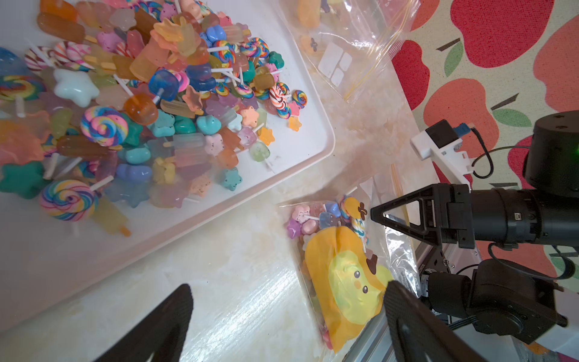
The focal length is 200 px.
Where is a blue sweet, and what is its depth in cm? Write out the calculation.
Pixel: (208, 123)
Edge pixels: (197, 125), (221, 125)
Apparent span = 221 - 197 = 24 px
Real span: about 2.2 cm
Distance from the camera = focal length * real span / apparent span = 200 * 2.2 / 24 = 18.3 cm
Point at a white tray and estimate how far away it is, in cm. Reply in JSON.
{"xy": [51, 263], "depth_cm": 14.0}
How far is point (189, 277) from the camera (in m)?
0.184
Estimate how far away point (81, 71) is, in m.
0.153
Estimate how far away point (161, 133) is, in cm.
17.0
